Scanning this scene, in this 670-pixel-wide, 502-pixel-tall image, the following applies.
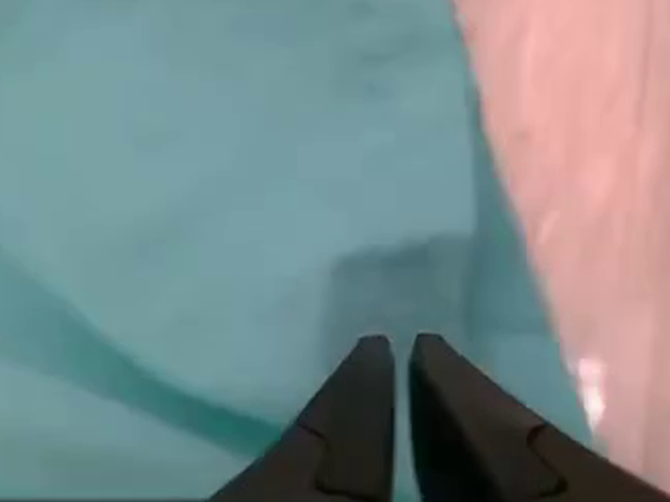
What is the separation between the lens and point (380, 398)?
8.0 centimetres

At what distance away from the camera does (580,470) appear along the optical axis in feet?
0.207

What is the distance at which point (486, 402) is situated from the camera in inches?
3.09

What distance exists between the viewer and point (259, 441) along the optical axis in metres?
0.195

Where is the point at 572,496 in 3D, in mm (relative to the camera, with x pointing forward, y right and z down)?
(58, 21, 22)

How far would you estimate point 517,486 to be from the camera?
0.060 meters

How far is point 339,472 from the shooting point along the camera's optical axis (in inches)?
2.45

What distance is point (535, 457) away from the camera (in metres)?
0.065

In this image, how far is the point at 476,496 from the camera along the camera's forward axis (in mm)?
66

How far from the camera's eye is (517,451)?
6.6 centimetres
